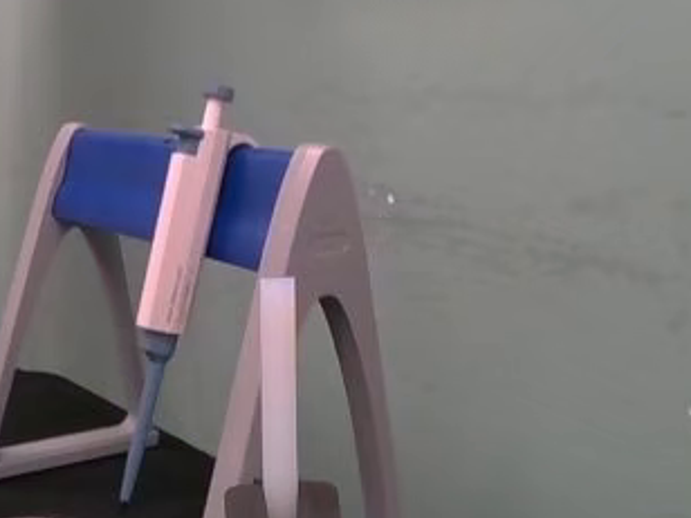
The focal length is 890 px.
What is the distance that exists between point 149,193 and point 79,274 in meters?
0.925

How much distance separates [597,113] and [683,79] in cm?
7.3

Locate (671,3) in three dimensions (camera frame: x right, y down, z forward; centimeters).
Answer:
(24.8, -19.7, 70.1)

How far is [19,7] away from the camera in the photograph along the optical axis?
1.457 metres

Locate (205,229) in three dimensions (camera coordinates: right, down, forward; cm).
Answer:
(-8.0, -1.7, 50.0)

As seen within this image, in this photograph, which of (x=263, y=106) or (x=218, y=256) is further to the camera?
(x=263, y=106)

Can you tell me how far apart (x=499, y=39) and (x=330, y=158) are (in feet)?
1.317

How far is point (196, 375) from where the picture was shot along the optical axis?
3.857ft

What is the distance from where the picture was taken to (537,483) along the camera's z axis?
84.1 cm

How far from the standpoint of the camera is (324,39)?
3.141 ft

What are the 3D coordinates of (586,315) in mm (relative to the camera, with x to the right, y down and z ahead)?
(201, 46, 784)

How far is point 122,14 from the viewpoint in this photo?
1.228 meters

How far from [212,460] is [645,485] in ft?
1.158

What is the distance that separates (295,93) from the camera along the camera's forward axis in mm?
998

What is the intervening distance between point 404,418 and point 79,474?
37.3 centimetres

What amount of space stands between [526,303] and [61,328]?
939mm

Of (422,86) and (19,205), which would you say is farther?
(19,205)

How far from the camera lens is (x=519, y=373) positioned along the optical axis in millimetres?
839

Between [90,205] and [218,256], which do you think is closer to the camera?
[218,256]

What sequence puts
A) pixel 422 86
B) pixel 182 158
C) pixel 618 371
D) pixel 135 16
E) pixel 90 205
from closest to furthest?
pixel 182 158
pixel 90 205
pixel 618 371
pixel 422 86
pixel 135 16

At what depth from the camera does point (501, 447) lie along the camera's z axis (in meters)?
0.864

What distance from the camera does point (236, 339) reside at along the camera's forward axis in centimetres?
110.9

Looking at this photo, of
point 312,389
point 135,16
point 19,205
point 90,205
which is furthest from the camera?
point 19,205
